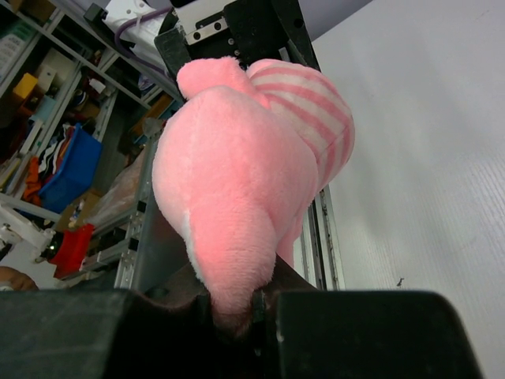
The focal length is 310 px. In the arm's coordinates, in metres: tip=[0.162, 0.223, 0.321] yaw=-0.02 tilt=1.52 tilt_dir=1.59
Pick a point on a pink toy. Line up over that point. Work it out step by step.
Pink toy: at (260, 137)
Spot straight below the gripper: (243, 232)
Gap right in the image ≈ 0.038 m
Gap up in the image ≈ 0.009 m
Image right, in the arm's axes = (cos(yaw), sin(yaw)) = (cos(-0.02), sin(-0.02)) = (1.000, -0.020)
Image up, in the arm's axes = (-sin(yaw), cos(yaw)) = (0.020, 1.000)
Move = gap right × image right + gap up × image up = 0.038 × (1.000, -0.020) + 0.009 × (0.020, 1.000) = (0.038, 0.008) m
Target = tip + move = (0.162, 0.223) + (0.038, 0.008) = (0.200, 0.231) m
Distance to move = √(0.038² + 0.008²) = 0.039 m
Lined up to begin with (within 0.02 m)? 0.039 ≥ 0.02, so no
